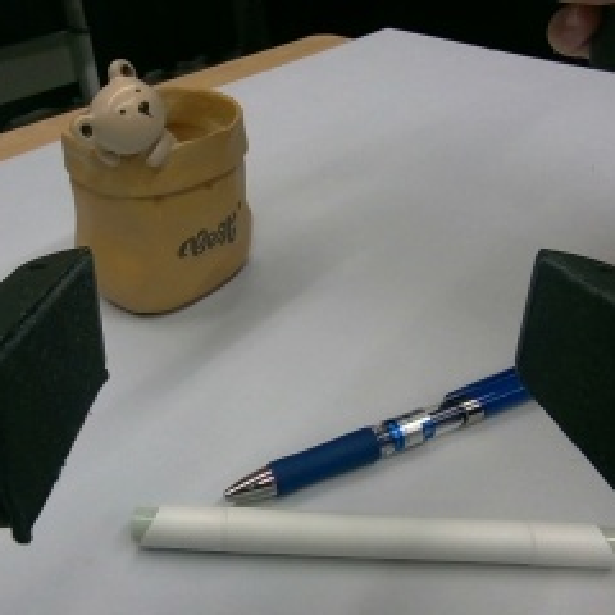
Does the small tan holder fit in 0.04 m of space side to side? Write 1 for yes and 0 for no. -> 0
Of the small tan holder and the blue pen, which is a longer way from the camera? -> The small tan holder.
